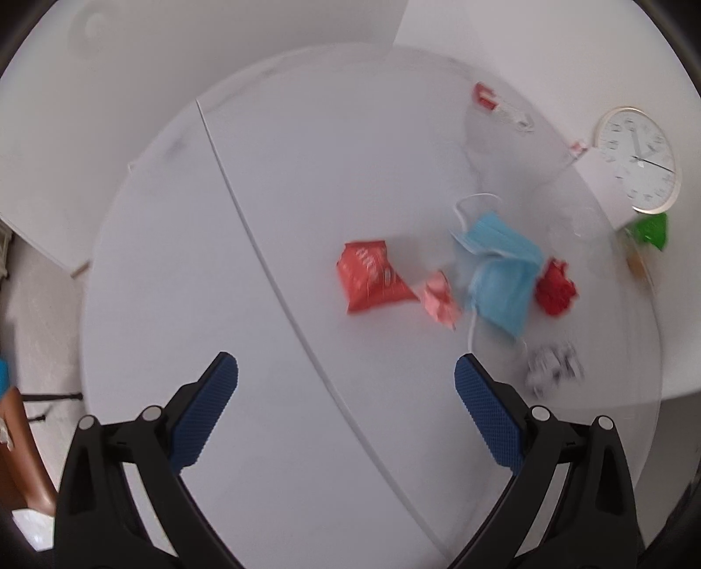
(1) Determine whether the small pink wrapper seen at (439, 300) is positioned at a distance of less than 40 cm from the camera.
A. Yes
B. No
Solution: A.
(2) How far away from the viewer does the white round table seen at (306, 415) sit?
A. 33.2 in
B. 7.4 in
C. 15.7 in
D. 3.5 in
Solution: B.
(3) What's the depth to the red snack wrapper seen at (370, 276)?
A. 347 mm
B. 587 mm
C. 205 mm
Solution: C.
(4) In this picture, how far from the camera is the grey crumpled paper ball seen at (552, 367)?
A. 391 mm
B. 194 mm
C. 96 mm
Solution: B.
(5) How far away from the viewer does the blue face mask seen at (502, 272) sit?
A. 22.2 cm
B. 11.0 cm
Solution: A.
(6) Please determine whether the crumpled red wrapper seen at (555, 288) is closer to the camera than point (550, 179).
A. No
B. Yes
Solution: B.
